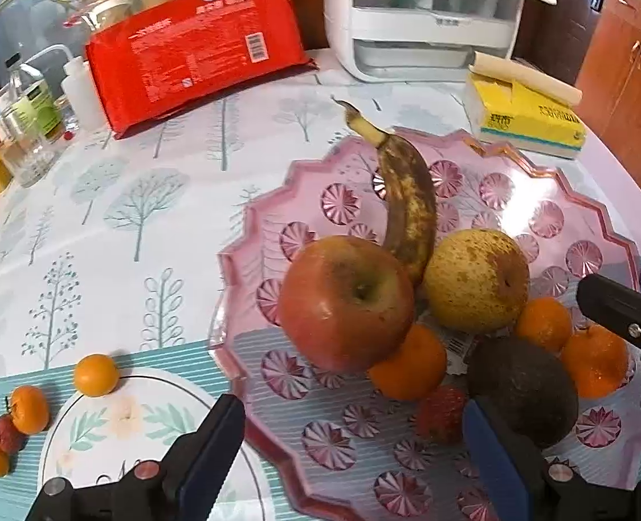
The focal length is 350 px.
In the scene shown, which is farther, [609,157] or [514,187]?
[609,157]

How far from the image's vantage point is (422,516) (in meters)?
0.116

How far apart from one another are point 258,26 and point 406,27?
0.188 metres

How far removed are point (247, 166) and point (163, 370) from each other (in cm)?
21.0

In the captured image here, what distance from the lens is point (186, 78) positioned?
0.386m

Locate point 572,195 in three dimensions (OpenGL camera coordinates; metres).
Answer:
(0.185, 0.056, -0.210)

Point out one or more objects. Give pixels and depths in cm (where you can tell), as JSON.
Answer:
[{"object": "avocado", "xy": [523, 391], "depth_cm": 13.9}, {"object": "spotted banana", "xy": [412, 208], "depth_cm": 22.0}, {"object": "pear", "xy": [477, 280], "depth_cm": 17.7}, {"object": "pink glass tray", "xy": [603, 220]}, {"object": "apple", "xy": [346, 302], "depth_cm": 14.7}]

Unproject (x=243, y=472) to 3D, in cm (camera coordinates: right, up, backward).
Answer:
(-4.9, -12.5, -17.9)

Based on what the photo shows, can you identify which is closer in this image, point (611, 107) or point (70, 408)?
point (70, 408)

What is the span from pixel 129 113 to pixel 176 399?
370 mm

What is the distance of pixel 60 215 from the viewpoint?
33.7 centimetres

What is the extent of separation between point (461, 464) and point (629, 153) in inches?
77.79

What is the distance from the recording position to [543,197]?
8.80 inches

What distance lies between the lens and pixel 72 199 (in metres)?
0.351

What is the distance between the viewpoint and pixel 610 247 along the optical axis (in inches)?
7.34

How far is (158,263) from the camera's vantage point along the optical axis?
0.276 m

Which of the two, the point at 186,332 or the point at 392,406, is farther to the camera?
the point at 186,332

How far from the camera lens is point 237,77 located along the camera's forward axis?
0.416m
